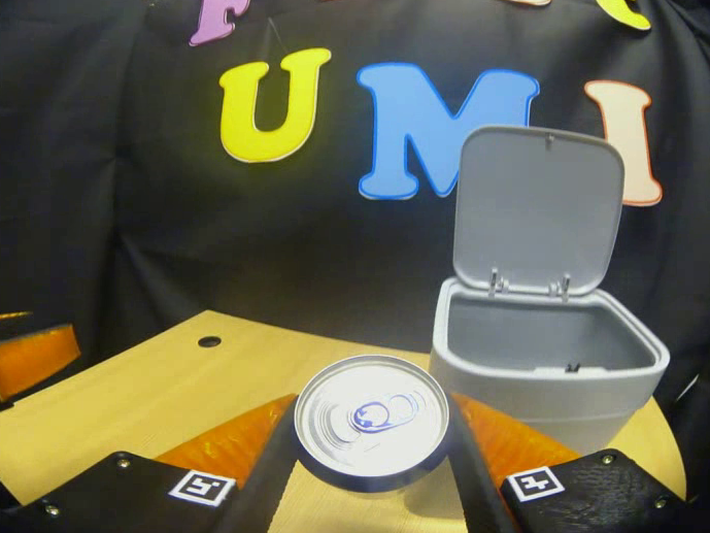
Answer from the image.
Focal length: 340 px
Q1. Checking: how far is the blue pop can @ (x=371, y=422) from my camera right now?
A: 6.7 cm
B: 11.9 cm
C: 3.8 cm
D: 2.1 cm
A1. B

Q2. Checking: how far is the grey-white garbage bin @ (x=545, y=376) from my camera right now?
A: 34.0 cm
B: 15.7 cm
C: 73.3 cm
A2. B

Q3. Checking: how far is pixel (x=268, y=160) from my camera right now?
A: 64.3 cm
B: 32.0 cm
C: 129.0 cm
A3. A

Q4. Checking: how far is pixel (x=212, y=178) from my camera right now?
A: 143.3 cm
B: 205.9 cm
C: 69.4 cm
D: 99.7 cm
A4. C

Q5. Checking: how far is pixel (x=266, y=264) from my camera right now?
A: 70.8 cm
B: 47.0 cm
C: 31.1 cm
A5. A

